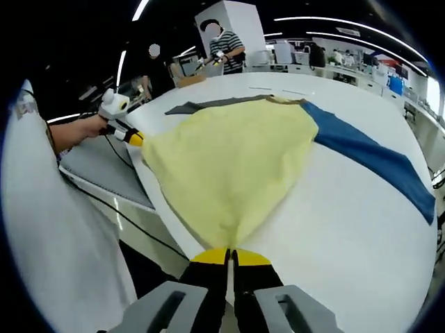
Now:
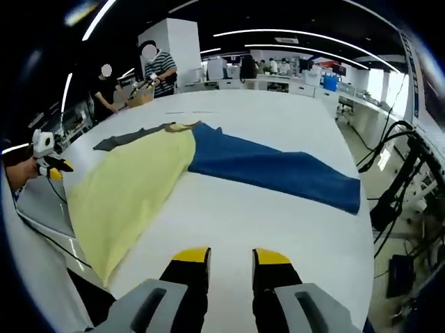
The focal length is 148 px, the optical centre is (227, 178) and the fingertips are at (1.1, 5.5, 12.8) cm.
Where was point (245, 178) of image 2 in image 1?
[369, 164]
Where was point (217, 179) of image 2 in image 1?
[345, 157]
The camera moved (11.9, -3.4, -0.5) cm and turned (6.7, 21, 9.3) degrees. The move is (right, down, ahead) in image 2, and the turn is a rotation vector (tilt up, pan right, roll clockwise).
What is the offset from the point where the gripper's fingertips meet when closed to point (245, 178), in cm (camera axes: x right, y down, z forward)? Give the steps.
Match in image 1: (369, 164)
Lens distortion: too large to triangulate
Estimated depth ≈ 21.9 cm
Right of the camera = (x - centre x) × depth / focal length = (245 - 227) × 21.9 / 148 = 2.7 cm
Down from the camera = (y - centre y) × depth / focal length = (178 - 178) × 21.9 / 148 = 0.0 cm
From the fingertips = (right, down, depth) - fingertips = (2.7, 0.0, 21.9) - (1.1, 5.5, 12.8) = (1.6, -5.5, 9.1) cm
Is that point where the fingertips would close? no
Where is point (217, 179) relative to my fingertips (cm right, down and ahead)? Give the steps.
Match in image 1: (345, 157)
Lens distortion: too large to triangulate
Estimated depth ≈ 22.4 cm
Right of the camera = (x - centre x) × depth / focal length = (217 - 227) × 22.4 / 148 = -1.5 cm
Down from the camera = (y - centre y) × depth / focal length = (179 - 178) × 22.4 / 148 = 0.2 cm
From the fingertips = (right, down, depth) - fingertips = (-1.5, 0.2, 22.4) - (1.1, 5.5, 12.8) = (-2.6, -5.3, 9.6) cm
Is that point where the fingertips would close? no
